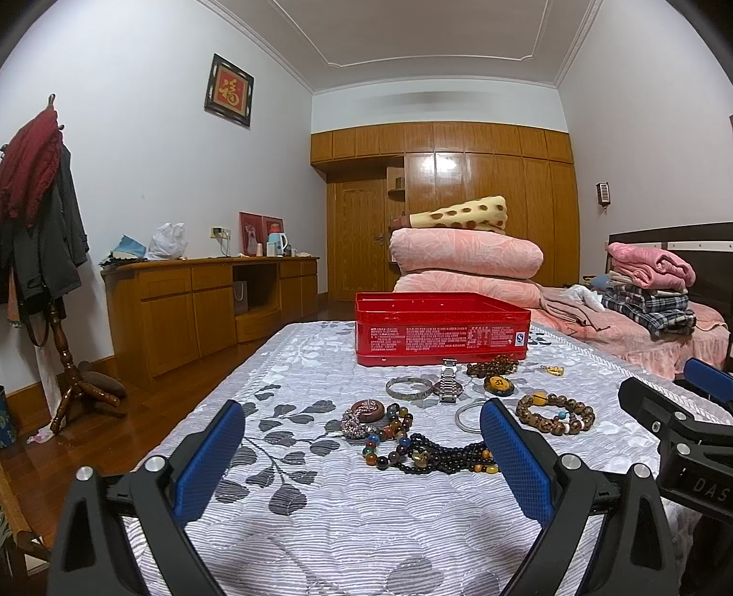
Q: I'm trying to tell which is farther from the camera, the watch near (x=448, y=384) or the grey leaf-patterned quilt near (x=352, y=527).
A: The watch is further.
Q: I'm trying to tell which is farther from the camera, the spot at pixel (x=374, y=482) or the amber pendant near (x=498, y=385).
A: The amber pendant near (x=498, y=385) is further.
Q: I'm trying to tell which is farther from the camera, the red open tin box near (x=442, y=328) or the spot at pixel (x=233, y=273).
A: The spot at pixel (x=233, y=273) is further.
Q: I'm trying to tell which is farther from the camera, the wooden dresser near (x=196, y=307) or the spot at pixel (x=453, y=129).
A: The spot at pixel (x=453, y=129) is further.
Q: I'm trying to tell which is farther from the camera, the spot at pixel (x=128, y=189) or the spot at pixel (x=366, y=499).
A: The spot at pixel (x=128, y=189) is further.
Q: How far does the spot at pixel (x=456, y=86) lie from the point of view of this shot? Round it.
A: Its depth is about 3.16m.
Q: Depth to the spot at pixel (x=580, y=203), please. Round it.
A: Its depth is about 2.86m.
